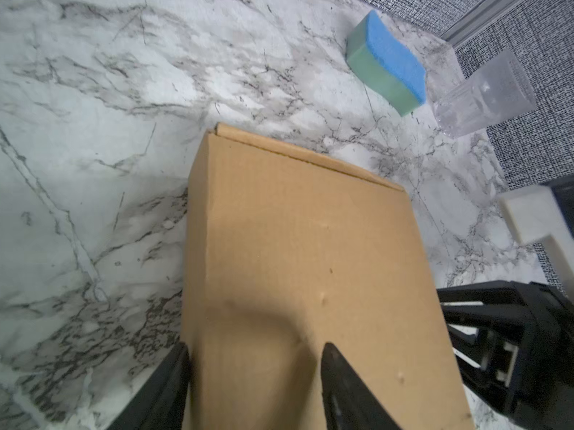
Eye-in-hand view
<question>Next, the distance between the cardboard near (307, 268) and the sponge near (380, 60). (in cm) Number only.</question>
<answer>27.4</answer>
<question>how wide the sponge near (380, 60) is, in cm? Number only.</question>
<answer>6.8</answer>
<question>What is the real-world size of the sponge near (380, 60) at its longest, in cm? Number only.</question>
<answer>11.9</answer>
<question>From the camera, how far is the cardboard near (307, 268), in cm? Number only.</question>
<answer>10.8</answer>
